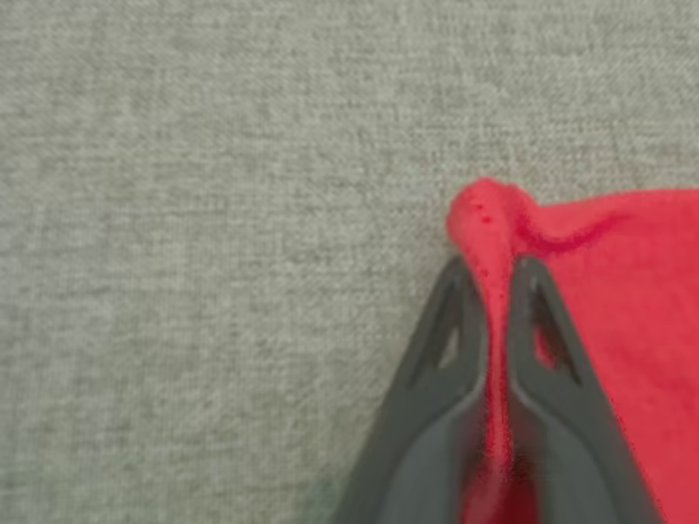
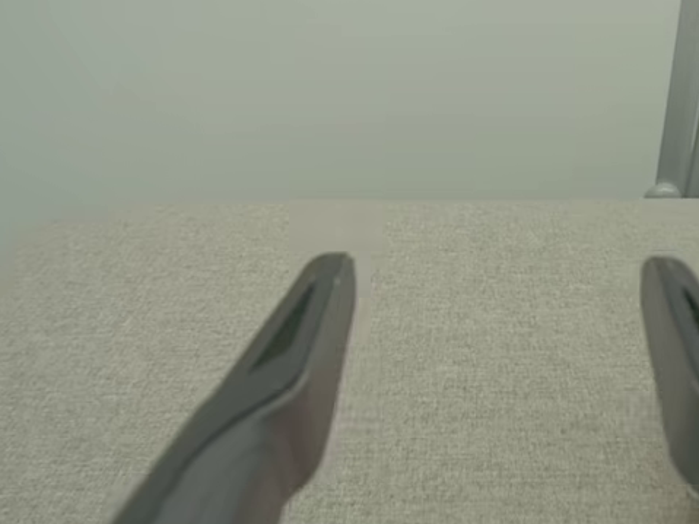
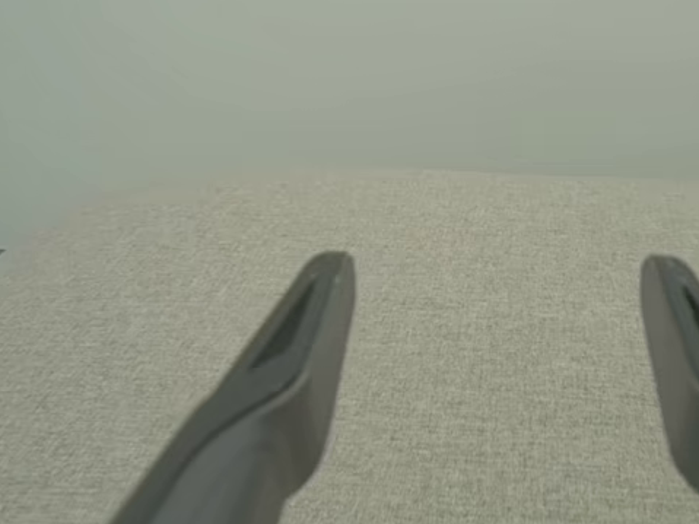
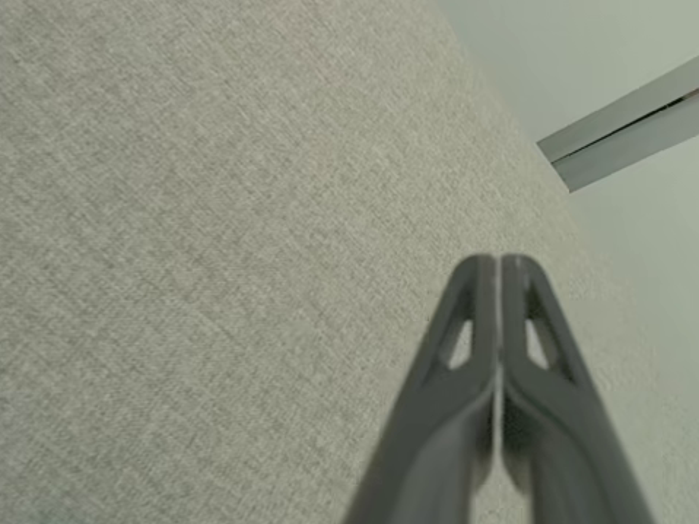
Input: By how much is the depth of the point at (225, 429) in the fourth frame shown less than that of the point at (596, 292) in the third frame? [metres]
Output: 0.106 m
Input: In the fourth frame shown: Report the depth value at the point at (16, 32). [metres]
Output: About 0.197 m
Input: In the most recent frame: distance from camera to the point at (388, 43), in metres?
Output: About 0.335 m
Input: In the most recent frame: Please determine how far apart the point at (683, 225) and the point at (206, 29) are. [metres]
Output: About 0.668 m
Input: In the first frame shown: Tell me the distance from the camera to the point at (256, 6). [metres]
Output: About 0.126 m
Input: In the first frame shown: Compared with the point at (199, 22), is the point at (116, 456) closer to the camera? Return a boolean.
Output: True
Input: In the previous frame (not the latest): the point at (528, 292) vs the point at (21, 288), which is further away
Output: The point at (21, 288)
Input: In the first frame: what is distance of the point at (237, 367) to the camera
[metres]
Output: About 0.101 m
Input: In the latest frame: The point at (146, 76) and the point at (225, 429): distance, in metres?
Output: About 0.105 m
